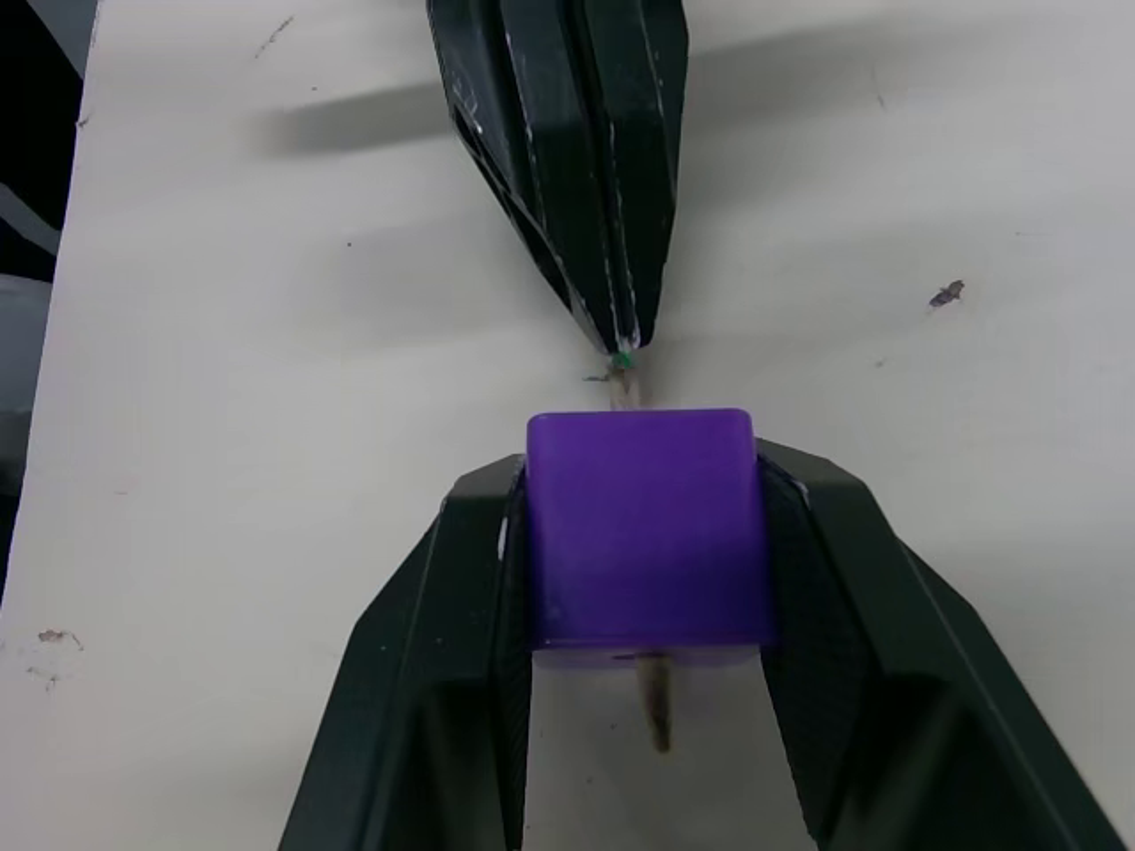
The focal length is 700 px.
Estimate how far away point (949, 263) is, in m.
0.125
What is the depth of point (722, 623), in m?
0.074
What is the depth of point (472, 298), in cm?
12.8
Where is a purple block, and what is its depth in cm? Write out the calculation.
Location: (642, 525)
Opposite edges: (642, 412), (655, 651)
Span in the image = sqrt((655 - 642)^2 + (651 - 412)^2) = 239 px
Actual span ≈ 2.8 cm
Depth = focal length * actual span / span in the image = 700 * 2.8 / 239 = 8.2 cm
